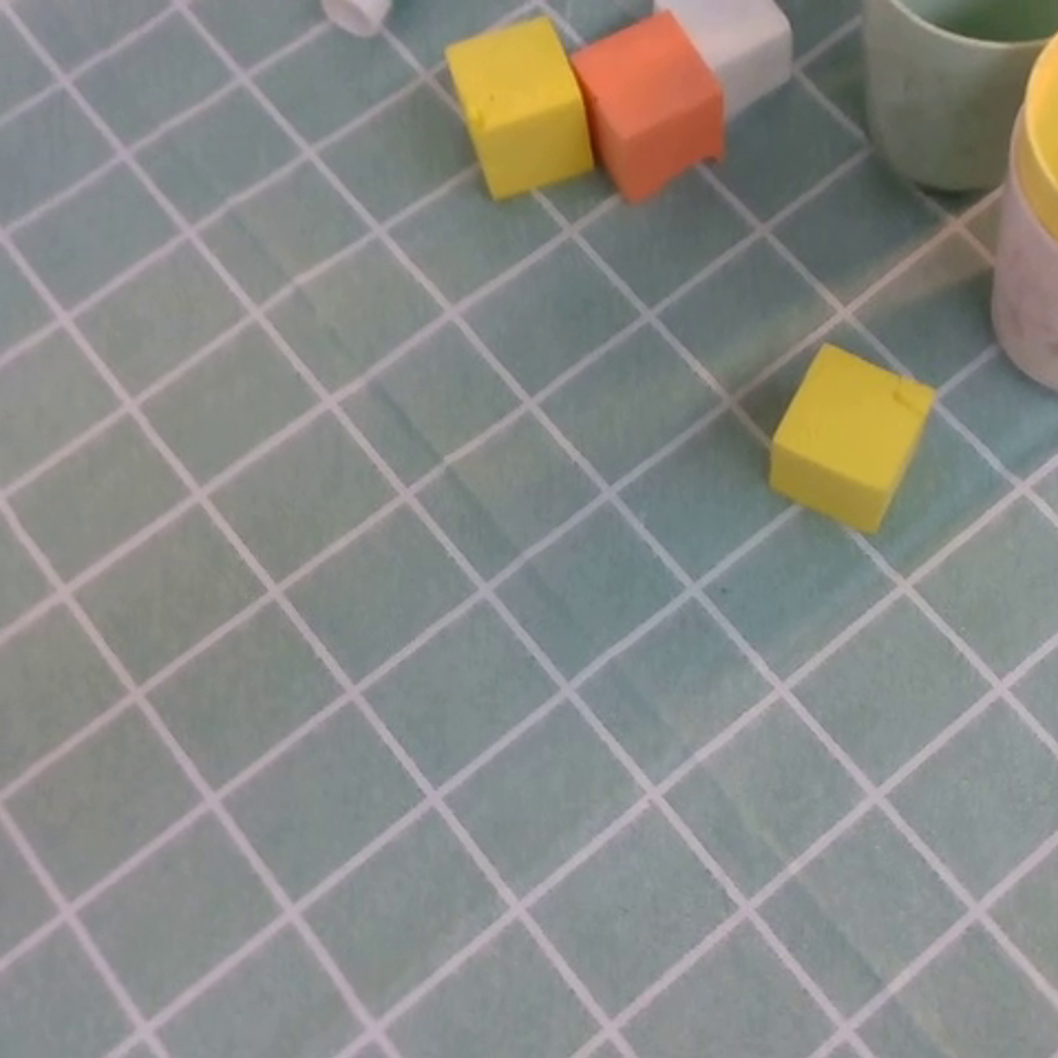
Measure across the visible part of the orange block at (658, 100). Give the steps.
Actual span ≈ 4.1 cm
Edges: (593, 133), (714, 73)
Span in pixels = √((714 − 593)² + (133 − 73)²) = 135 px
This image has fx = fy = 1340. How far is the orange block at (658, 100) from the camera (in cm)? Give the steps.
Distance from the camera = focal length × actual span / span in pixels = 1340 × 4.1 / 135 = 40.7 cm
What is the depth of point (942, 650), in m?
0.38
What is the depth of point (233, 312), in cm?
42.6
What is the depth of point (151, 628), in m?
0.39
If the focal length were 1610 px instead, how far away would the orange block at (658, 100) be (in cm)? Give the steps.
Distance from the camera = focal length × actual span / span in pixels = 1610 × 4.1 / 135 = 48.9 cm
